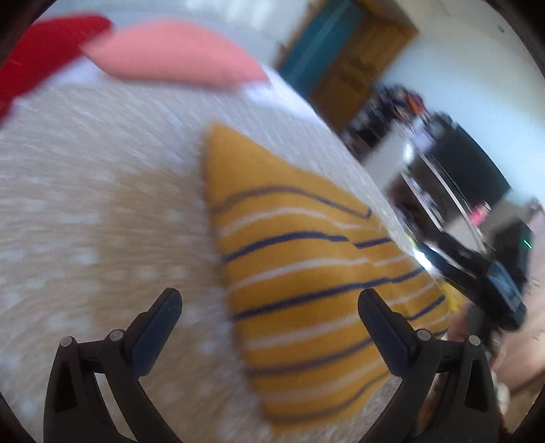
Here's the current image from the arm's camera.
How far from the camera would you say the mustard-yellow garment at (306, 272) is? (Unit: cm)
The depth is 13.6 centimetres.

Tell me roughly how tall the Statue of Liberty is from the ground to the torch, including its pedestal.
The Statue of Liberty is about 93 metres tall including its pedestal.

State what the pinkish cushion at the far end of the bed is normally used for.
It is normally used to support the head or body while resting.

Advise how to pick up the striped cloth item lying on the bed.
Pinch a fold gently and lift slowly.

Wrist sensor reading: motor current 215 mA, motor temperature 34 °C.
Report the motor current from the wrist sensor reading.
215 mA

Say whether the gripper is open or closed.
It is open.

What distance separates the beige dotted bedspread at (102, 204) from the camera? (Unit: cm)
About 15.0 centimetres from the camera.

